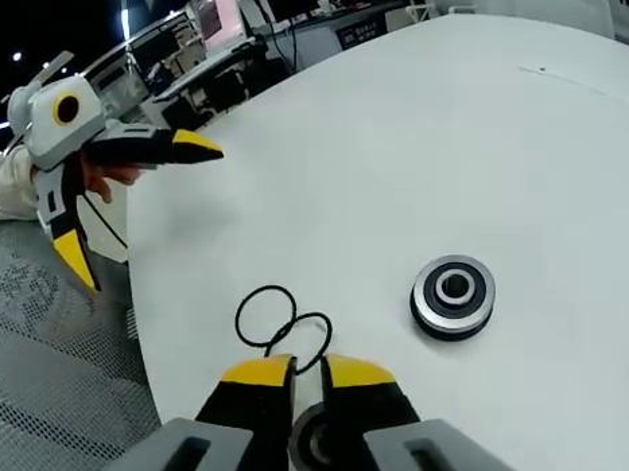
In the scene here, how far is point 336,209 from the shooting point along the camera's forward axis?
0.22m

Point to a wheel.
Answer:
(314, 447)

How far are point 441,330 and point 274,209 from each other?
171 mm

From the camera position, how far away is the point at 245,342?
0.16 metres

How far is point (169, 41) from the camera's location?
2.62 metres

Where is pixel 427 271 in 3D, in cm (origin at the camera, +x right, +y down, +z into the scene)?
(5.7, 1.8, 13.4)

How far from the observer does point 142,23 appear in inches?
132.95

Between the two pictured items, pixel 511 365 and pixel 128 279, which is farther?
pixel 128 279

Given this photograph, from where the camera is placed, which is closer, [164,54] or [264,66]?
[264,66]

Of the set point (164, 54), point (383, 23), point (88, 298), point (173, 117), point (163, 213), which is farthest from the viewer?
point (173, 117)

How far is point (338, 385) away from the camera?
8.3cm

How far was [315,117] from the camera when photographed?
35.1 cm

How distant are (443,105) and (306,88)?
0.28m

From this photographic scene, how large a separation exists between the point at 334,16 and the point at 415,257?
7.306 feet

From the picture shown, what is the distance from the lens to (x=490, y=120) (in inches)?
8.88

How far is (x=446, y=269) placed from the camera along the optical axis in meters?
0.13

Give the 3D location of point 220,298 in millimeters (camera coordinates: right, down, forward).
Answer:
(-68, 46, 196)

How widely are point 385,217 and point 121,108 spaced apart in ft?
18.96
